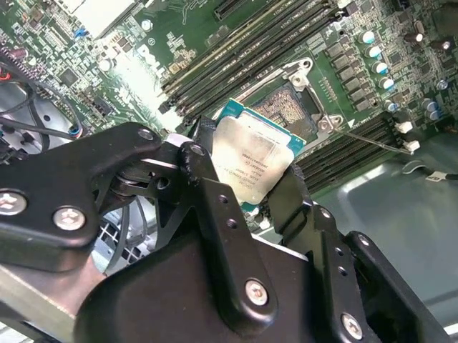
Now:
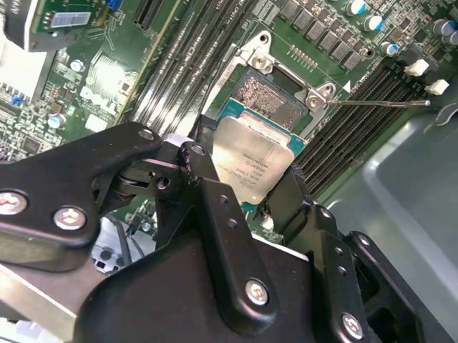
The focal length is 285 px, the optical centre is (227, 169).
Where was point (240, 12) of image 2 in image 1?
[299, 38]
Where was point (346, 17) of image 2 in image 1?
[370, 72]
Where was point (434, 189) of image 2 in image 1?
[390, 217]
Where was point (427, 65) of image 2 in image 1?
[411, 127]
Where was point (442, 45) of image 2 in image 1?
[423, 116]
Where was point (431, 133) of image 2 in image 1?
[396, 177]
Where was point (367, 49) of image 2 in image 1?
[374, 100]
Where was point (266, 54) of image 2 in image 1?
[304, 76]
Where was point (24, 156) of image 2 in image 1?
[57, 84]
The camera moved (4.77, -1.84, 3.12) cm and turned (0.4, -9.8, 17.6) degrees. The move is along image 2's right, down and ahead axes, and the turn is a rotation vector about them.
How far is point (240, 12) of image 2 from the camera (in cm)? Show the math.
Same point in image 1: (299, 38)
Lens distortion: small
Corrected for the turn = (299, 38) rotated by (-0.4, 9.8, -17.6) degrees = (307, 10)
Shift in x = 307 - 240 = 67 px
Pixels from centre = 307 - 227 = 80 px
Depth = (focal length × move right - pixels from centre × move ahead) / shift = (285 × 4.77 - 80 × 3.12) / 67 = (1359.45 - 249.6) / 67 = 1109.85 / 67 = 16.6 cm
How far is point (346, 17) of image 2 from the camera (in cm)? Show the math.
Same point in image 1: (370, 72)
Lens distortion: small
Corrected for the turn = (370, 72) rotated by (-0.4, 9.8, -17.6) degrees = (395, 15)
Shift in x = 395 - 346 = 49 px
Pixels from centre = 395 - 227 = 168 px
Depth = (focal length × move right - pixels from centre × move ahead) / shift = (285 × 4.77 - 168 × 3.12) / 49 = (1359.45 - 524.16) / 49 = 835.29 / 49 = 17.0 cm
